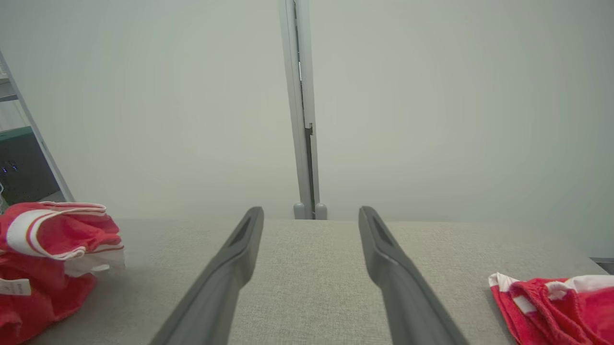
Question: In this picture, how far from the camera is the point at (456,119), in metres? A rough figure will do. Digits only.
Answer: 0.61

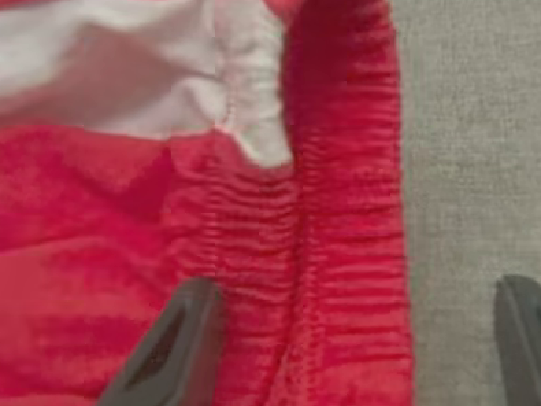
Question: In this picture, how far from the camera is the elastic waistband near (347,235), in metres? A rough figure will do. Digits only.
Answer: 0.12

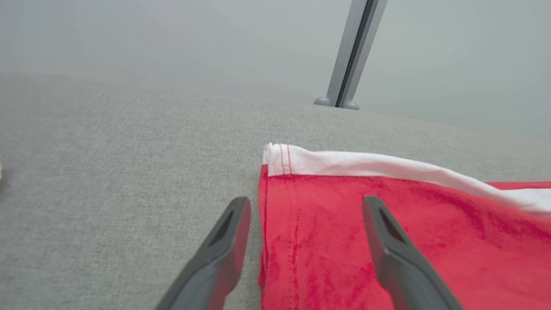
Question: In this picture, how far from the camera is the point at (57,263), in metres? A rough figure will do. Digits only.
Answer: 0.15

